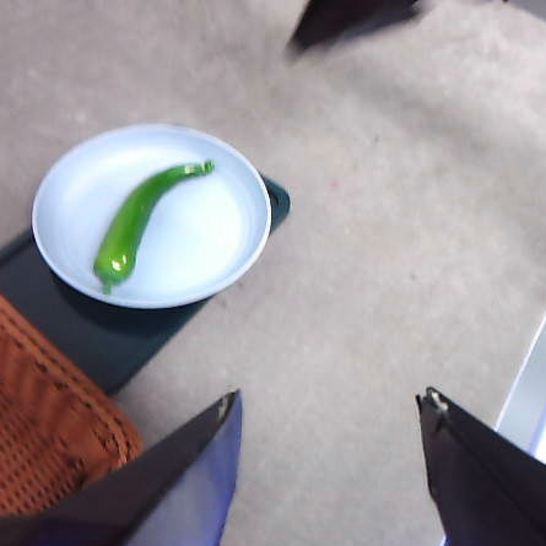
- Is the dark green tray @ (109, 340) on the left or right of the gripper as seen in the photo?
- Left.
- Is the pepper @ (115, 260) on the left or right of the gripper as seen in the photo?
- Left.
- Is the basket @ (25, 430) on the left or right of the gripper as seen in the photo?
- Left.
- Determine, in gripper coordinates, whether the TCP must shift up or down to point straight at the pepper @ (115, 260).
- Down.
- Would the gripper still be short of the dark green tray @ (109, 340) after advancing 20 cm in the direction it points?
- Yes.
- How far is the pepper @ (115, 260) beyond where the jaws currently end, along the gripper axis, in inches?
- 13.1 in.
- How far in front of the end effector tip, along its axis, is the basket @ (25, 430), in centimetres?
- 22.7 cm.
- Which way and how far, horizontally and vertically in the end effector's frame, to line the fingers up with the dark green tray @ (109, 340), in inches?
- 7.2 in to the left and 4.8 in down.
